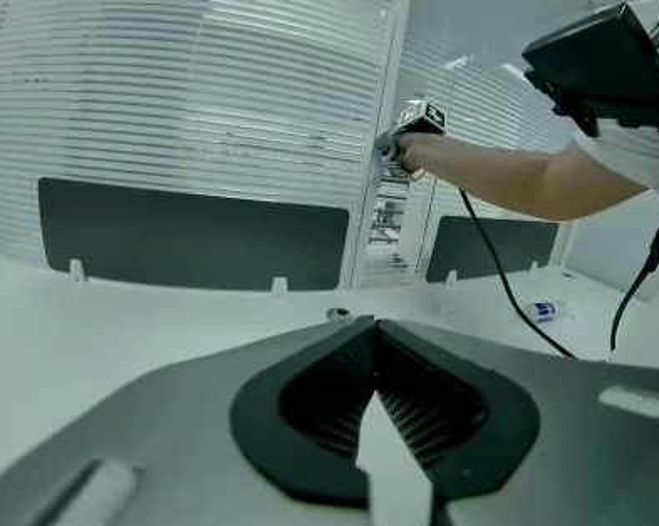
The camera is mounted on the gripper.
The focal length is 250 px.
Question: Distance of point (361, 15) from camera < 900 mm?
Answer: Yes

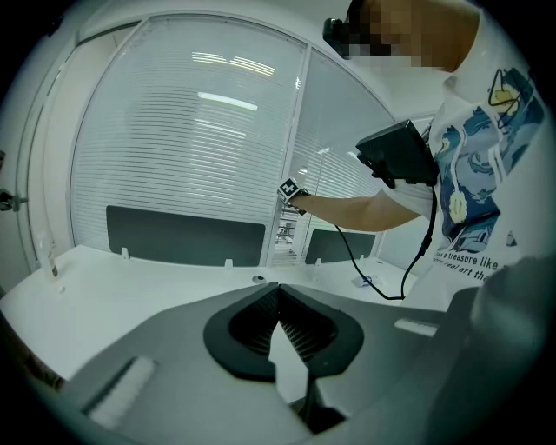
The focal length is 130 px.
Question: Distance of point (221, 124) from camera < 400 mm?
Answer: No

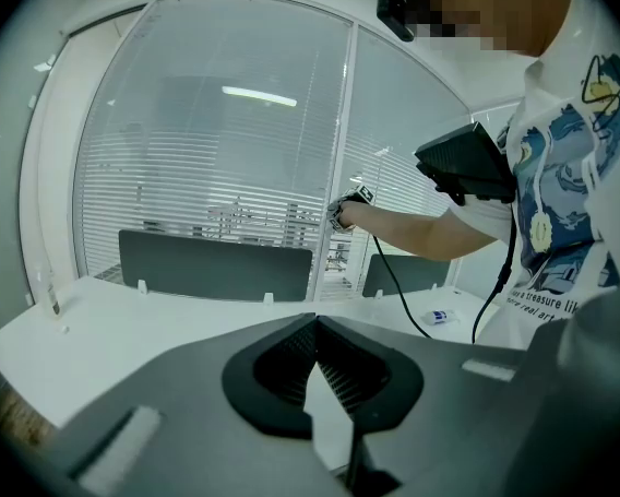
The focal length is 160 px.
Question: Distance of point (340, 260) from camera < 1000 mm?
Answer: Yes

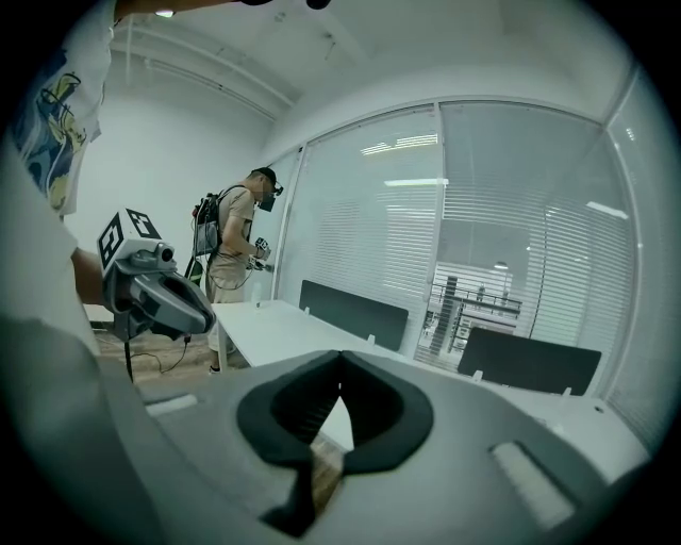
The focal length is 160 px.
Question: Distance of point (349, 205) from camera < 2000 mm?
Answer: Yes

